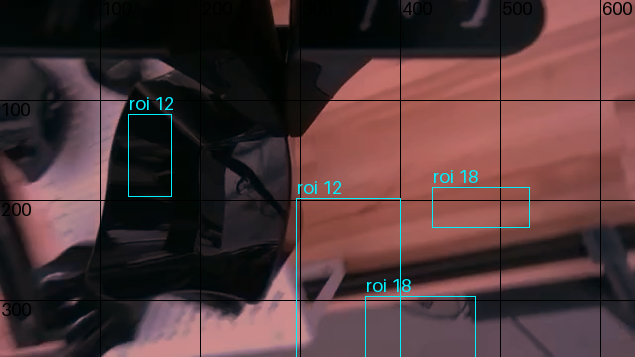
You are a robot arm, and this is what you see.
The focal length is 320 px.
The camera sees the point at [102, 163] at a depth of 271 mm.
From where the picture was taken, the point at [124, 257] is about 151 mm away.
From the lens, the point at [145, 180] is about 151 mm away.
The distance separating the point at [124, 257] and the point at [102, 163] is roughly 158 mm.
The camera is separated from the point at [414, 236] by 335 mm.
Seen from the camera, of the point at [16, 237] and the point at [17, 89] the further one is the point at [16, 237].
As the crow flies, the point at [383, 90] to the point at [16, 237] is 618 mm.
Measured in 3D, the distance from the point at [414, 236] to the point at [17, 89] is 371 mm.
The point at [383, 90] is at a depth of 327 mm.
